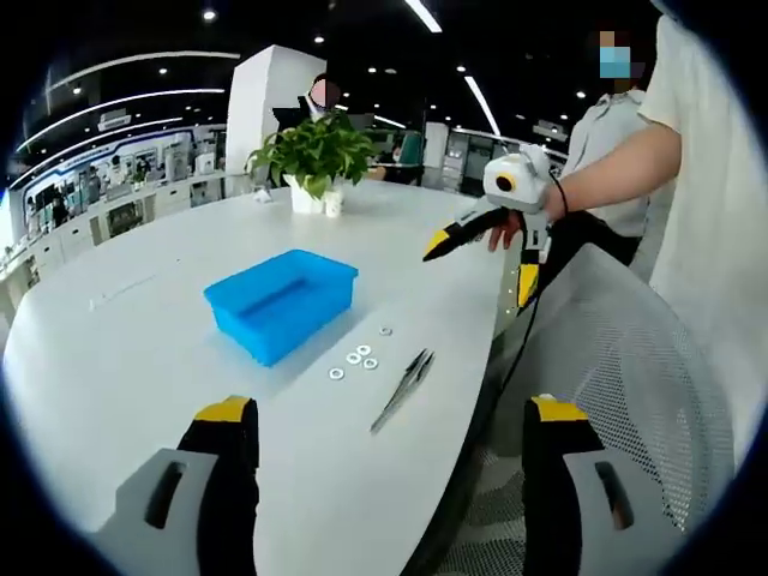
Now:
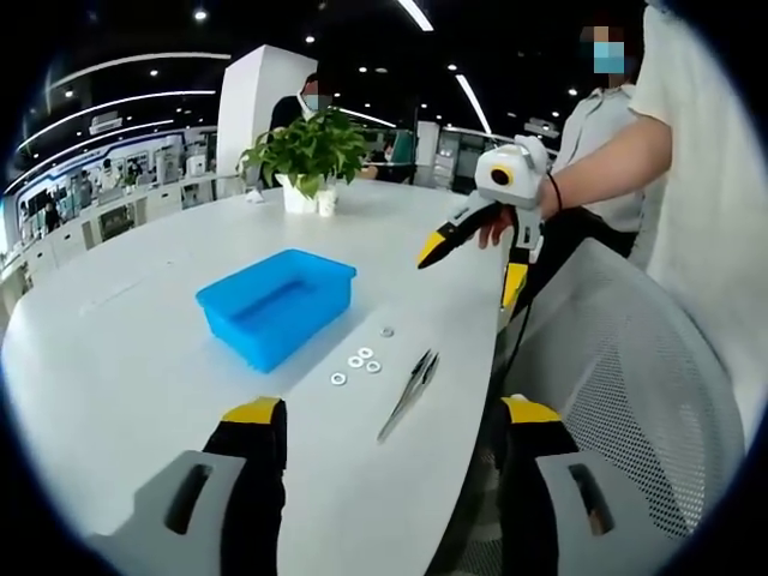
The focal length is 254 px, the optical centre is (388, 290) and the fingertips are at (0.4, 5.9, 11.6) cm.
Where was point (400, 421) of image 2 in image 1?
[392, 416]
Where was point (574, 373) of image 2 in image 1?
[574, 375]
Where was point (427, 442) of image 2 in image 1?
[418, 437]
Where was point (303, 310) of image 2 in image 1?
[306, 308]
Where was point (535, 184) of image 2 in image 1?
[538, 190]
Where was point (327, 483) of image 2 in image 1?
[319, 475]
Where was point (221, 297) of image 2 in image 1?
[227, 294]
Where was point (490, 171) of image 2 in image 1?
[494, 178]
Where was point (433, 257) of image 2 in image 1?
[435, 253]
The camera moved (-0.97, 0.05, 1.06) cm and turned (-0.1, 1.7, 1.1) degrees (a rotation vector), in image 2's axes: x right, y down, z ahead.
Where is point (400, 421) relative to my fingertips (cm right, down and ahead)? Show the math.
Same point in image 1: (392, 416)
Lens distortion: small
Corrected for the turn = (392, 416) rotated by (0.1, -1.7, -1.1) degrees = (387, 415)
Disparity in x = 387 − 400 = -13 px
Pixels from centre = 387 − 388 = -1 px
Depth = (focal length × move right − pixels from centre × move ahead) / disparity = (254 × (-0.97) − (-1) × 1.06) / (-13) = (-246.38 − (-1.06)) / (-13) = -245.32 / (-13) = 18.9 cm
Right of the camera ≈ 1.0 cm
Down from the camera ≈ 10.8 cm
Offset = (right, down, depth) − fingertips = (1.0, 10.8, 18.9) − (0.4, 5.9, 11.6) = (0.6, 4.9, 7.3) cm
If I closed now, would that point be between the fingertips? no
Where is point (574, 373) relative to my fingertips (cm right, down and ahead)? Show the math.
Same point in image 1: (574, 375)
Lens distortion: too large to triangulate
Estimated depth ≈ 20.9 cm
Right of the camera ≈ 20.1 cm
Down from the camera ≈ 9.0 cm
Offset = (right, down, depth) − fingertips = (20.1, 9.0, 20.9) − (0.4, 5.9, 11.6) = (19.7, 3.1, 9.3) cm
If I closed now, would that point be between the fingertips? no
